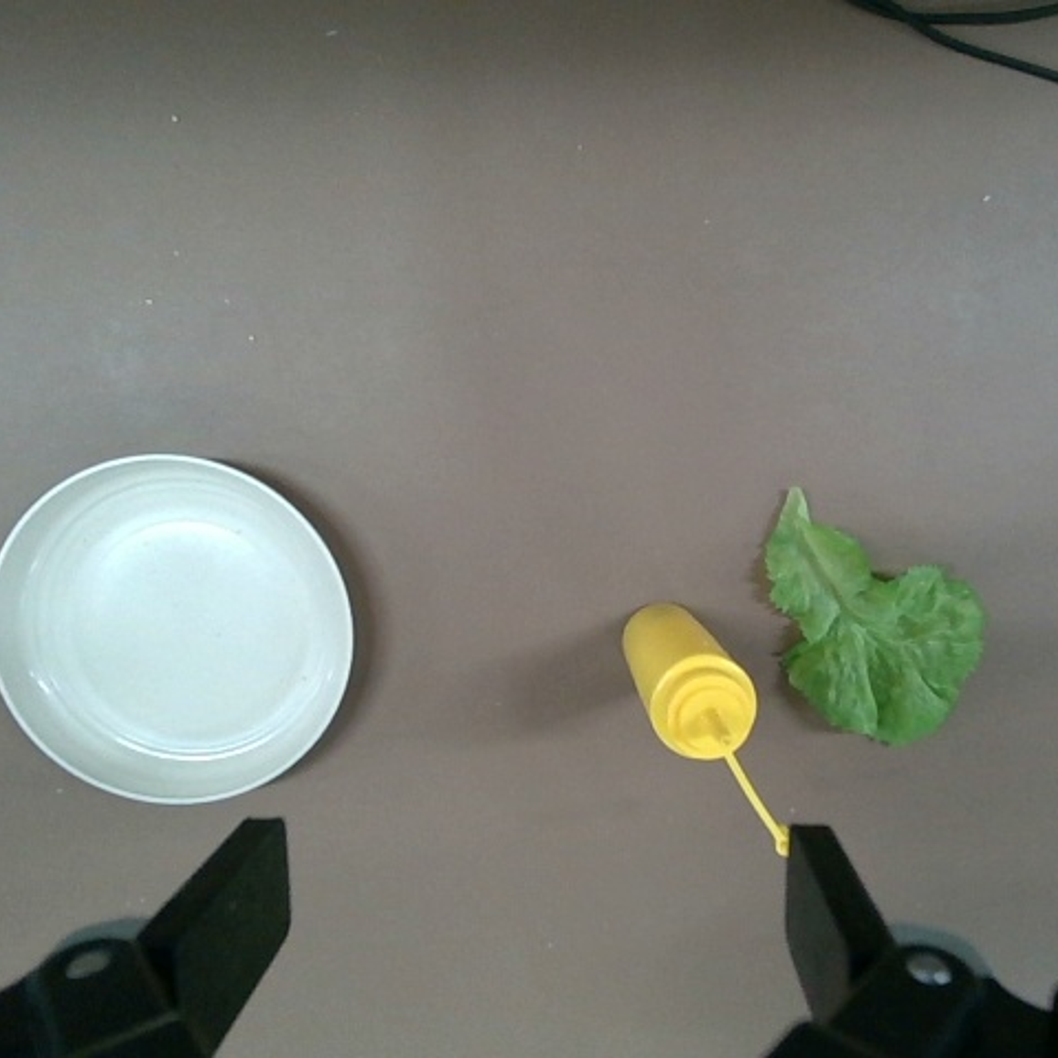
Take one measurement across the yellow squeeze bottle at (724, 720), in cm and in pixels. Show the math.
Real span ≈ 3.9 cm
Endpoints: (688, 754), (754, 693)
Apparent span = sqrt((754 - 688)^2 + (754 - 693)^2) = 90 px
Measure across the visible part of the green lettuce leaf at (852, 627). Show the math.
Real span ≈ 13.8 cm
Endpoints: (769, 580), (959, 688)
Apparent span = sqrt((959 - 769)^2 + (688 - 580)^2) = 219 px
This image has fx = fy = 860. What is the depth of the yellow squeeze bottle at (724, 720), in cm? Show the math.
Depth = focal length * real span / apparent span = 860 * 3.9 / 90 = 37.3 cm
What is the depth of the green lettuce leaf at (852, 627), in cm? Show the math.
Depth = focal length * real span / apparent span = 860 * 13.8 / 219 = 54.2 cm
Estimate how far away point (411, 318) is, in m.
0.48
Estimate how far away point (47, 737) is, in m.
0.48
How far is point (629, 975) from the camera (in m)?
0.54
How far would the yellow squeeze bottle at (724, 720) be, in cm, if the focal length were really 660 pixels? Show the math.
Depth = focal length * real span / apparent span = 660 * 3.9 / 90 = 28.6 cm
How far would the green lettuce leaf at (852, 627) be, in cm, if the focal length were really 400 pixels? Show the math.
Depth = focal length * real span / apparent span = 400 * 13.8 / 219 = 25.2 cm
